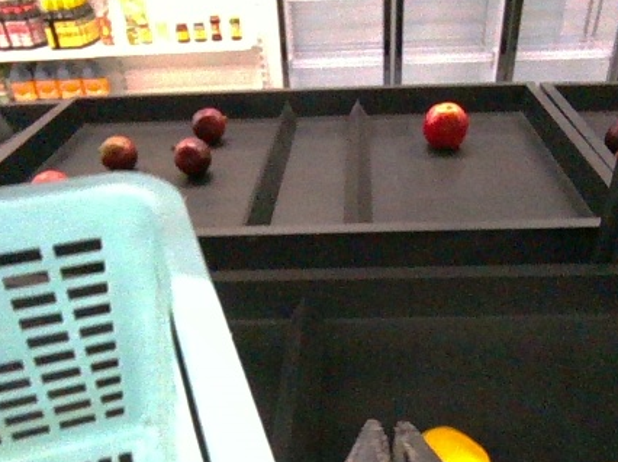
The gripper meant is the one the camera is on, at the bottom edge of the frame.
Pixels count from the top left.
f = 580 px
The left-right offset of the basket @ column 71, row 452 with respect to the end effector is eighteen centimetres left.
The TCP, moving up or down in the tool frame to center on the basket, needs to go twenty centimetres down.
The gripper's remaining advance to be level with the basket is twenty-one centimetres.
